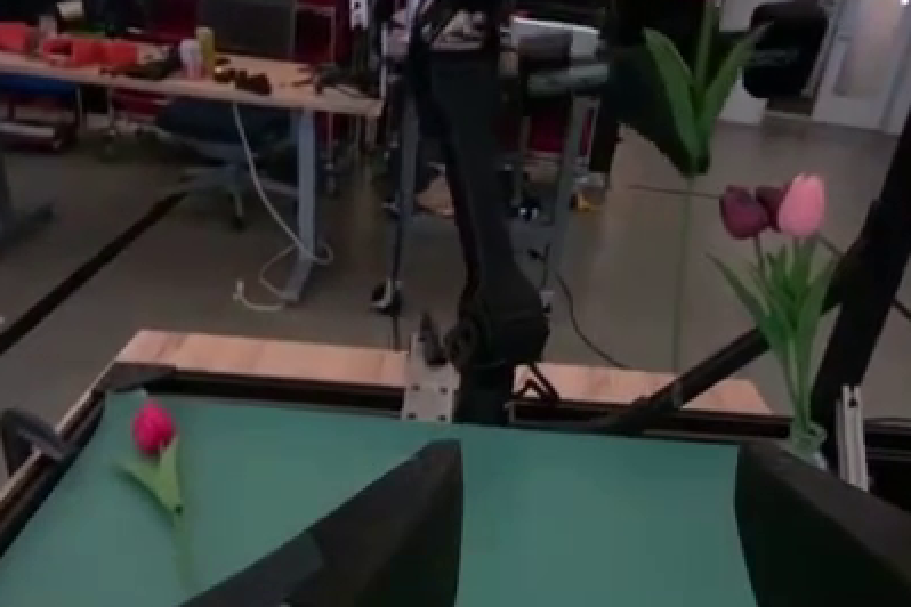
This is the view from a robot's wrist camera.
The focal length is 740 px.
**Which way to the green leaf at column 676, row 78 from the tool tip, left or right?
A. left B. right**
B.

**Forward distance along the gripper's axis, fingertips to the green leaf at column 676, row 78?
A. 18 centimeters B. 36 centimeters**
B.

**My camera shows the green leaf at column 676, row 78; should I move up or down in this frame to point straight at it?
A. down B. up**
B.

